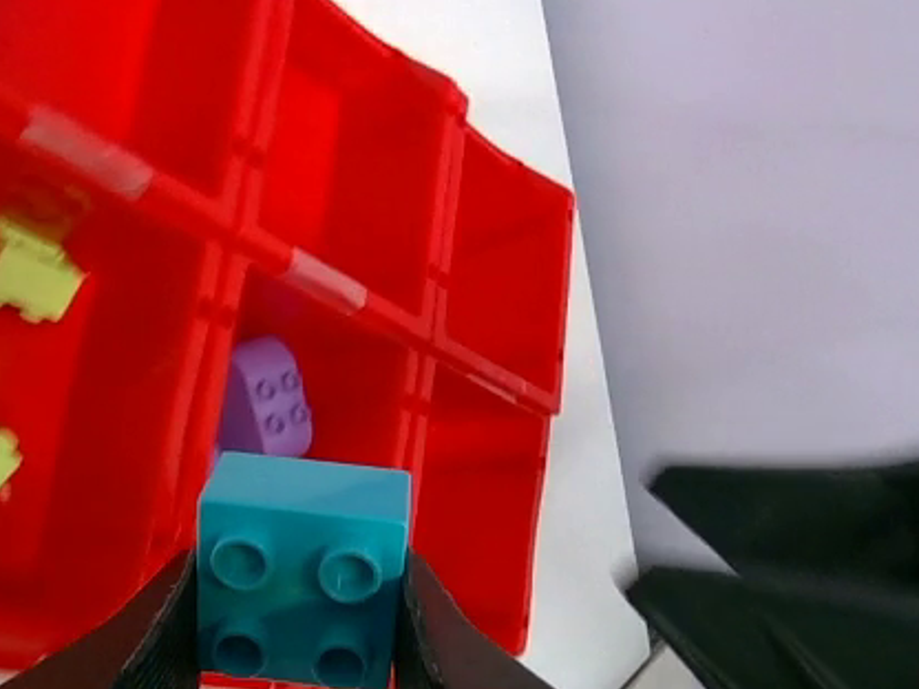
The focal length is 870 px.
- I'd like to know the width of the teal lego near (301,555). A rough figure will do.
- about 30 mm
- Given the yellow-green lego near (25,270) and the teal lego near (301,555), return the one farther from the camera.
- the yellow-green lego
